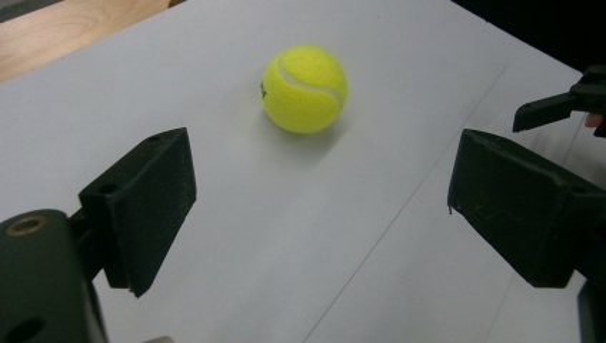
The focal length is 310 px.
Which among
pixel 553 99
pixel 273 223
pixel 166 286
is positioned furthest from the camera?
pixel 553 99

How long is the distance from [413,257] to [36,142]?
28.7 centimetres

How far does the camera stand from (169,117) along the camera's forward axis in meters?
0.251

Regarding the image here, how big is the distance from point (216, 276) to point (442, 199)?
0.183m

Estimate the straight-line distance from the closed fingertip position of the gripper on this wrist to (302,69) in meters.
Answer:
0.124

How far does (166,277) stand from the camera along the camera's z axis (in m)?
0.191

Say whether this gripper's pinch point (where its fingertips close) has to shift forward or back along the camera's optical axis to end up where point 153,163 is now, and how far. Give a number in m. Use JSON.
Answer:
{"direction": "back", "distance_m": 0.031}

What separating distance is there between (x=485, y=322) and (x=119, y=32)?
0.389m

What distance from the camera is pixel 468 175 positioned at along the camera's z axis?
0.295 ft

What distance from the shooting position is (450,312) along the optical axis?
0.686ft

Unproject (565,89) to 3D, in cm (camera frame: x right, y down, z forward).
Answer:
(29.7, -9.3, 34.8)

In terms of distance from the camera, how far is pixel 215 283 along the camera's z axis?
0.636 feet

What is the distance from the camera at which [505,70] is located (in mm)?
349

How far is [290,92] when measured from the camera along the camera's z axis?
0.215 m

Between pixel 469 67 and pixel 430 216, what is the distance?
0.199 m

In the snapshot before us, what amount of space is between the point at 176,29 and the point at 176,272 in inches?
9.30

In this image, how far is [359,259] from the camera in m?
0.217

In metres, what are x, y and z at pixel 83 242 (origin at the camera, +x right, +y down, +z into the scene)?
(-0.045, 0.014, 0.063)

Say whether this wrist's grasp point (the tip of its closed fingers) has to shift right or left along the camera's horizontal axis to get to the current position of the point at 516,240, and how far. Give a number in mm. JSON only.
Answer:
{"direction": "right", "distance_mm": 47}

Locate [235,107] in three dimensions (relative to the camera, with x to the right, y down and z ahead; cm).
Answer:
(-5.8, -5.4, 26.5)

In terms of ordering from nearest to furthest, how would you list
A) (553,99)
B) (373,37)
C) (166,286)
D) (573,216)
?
(573,216)
(166,286)
(553,99)
(373,37)

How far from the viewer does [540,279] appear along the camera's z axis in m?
0.070

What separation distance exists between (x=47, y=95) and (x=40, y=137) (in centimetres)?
4.3

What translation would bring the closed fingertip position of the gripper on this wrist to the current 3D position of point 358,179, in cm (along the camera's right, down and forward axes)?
(3.9, 1.1, 14.1)

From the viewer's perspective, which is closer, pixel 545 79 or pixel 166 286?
pixel 166 286

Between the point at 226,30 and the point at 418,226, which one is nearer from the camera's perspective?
the point at 418,226
